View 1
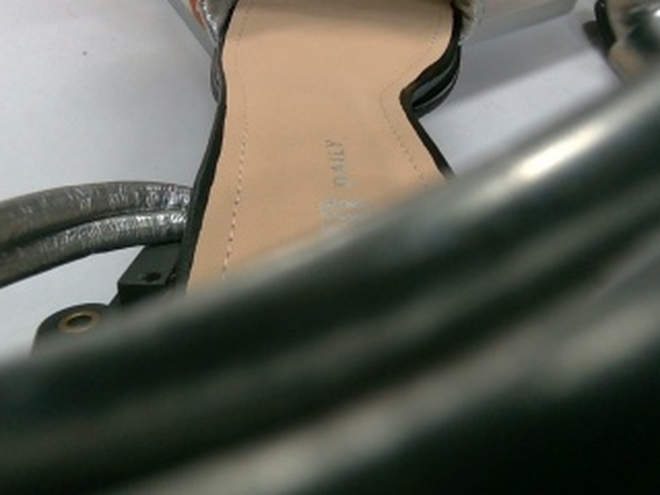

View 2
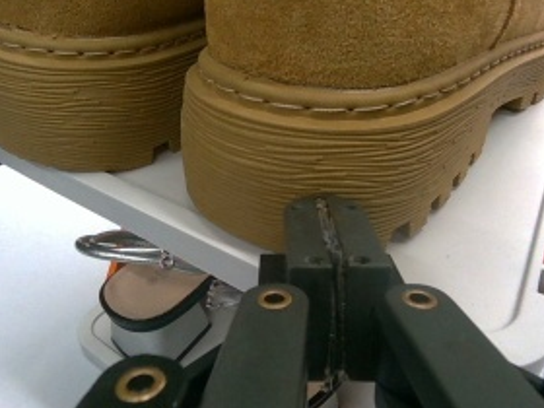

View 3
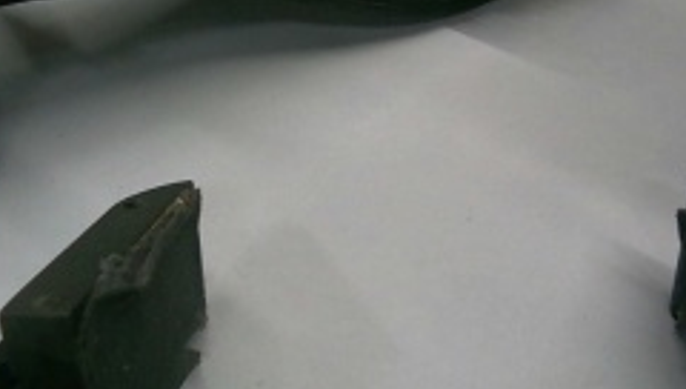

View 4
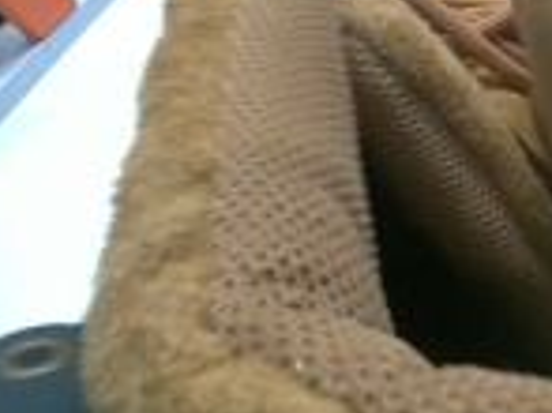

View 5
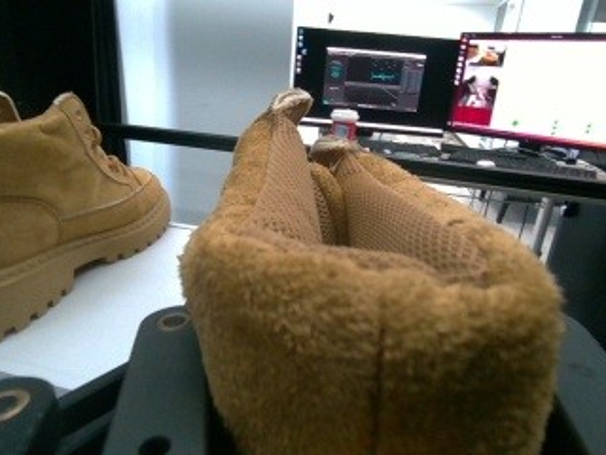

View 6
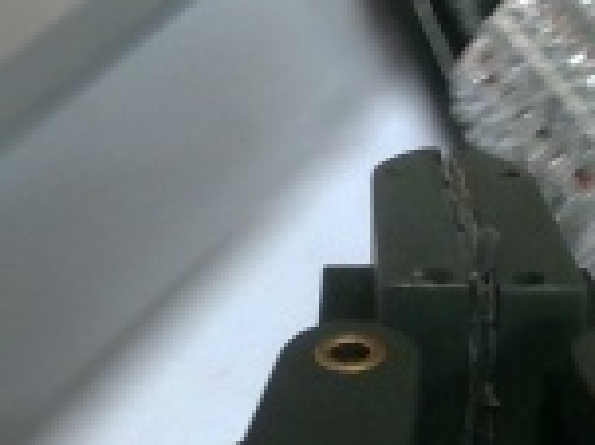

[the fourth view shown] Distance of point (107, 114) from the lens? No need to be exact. approximately 337mm
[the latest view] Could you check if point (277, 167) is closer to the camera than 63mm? no
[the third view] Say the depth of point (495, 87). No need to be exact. approximately 127mm
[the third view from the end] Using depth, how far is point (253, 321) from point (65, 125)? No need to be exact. approximately 284mm
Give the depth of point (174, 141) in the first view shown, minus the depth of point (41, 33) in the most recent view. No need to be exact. 73mm
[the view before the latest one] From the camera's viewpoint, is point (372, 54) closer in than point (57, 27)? no
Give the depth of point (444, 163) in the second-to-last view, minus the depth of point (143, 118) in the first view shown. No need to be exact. 801mm
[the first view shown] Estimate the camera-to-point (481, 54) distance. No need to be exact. approximately 252mm
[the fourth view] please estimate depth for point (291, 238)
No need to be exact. approximately 69mm
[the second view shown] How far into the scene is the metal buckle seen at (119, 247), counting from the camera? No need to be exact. approximately 234mm
